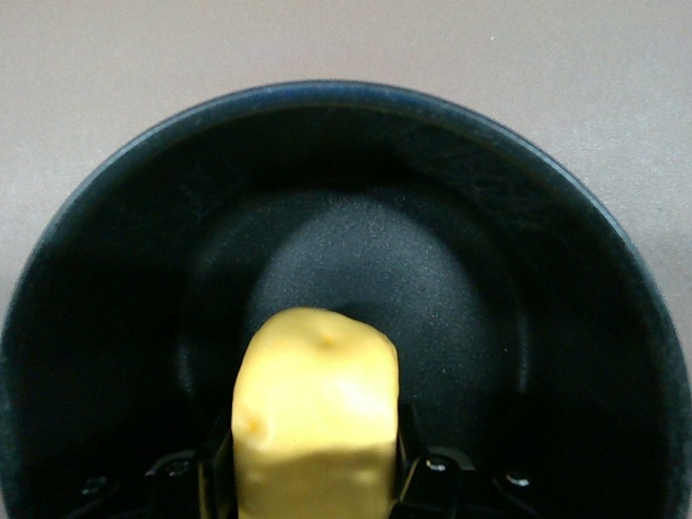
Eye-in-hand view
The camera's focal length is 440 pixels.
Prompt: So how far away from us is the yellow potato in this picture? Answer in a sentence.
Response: The picture puts the yellow potato at a depth of 12.4 cm.

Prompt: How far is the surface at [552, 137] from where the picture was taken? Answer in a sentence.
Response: Looking through the camera, the surface at [552, 137] is about 17.9 cm away.

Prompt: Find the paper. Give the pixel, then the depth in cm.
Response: I can't spot any paper.

